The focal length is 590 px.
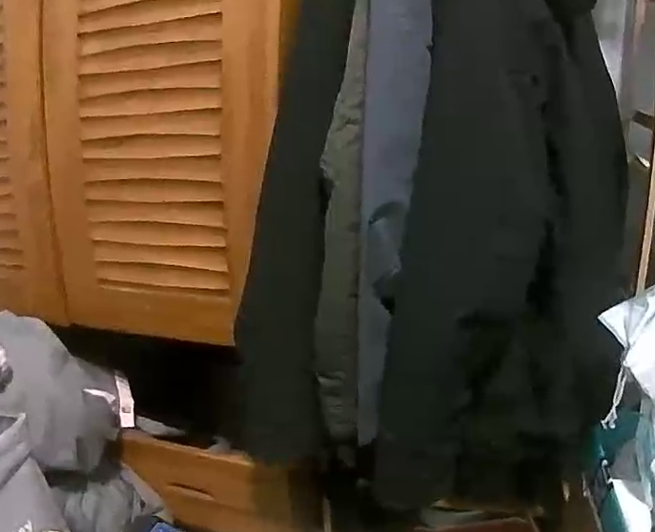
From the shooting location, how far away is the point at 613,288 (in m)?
0.658

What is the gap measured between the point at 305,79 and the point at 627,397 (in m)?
0.638

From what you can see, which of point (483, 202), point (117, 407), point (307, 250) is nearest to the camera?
point (483, 202)

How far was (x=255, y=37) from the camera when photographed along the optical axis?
2.224ft

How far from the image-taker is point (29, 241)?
886mm

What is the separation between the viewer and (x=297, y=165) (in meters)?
0.672

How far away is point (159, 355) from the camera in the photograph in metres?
1.070

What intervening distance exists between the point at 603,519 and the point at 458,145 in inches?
19.01

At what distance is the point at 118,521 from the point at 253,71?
72.1 cm

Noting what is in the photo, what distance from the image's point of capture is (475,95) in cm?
59.2

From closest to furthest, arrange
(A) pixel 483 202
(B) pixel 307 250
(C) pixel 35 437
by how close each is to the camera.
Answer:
(A) pixel 483 202, (B) pixel 307 250, (C) pixel 35 437

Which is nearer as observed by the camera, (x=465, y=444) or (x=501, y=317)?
(x=501, y=317)

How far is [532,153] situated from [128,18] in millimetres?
555

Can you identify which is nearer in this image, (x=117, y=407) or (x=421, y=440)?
(x=421, y=440)

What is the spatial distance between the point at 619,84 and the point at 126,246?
910mm

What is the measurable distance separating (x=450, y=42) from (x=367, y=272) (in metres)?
0.270

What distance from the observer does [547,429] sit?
0.696m

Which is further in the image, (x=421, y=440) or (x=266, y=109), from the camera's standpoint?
(x=266, y=109)

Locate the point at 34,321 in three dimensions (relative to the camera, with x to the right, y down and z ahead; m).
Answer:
(-0.476, 0.073, 0.860)

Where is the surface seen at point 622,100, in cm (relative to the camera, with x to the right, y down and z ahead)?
(54.1, -33.2, 98.0)

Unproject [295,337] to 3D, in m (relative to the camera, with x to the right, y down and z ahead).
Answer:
(-0.040, 0.085, 0.703)

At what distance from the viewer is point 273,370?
72.4 cm

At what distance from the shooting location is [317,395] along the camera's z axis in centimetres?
72.1
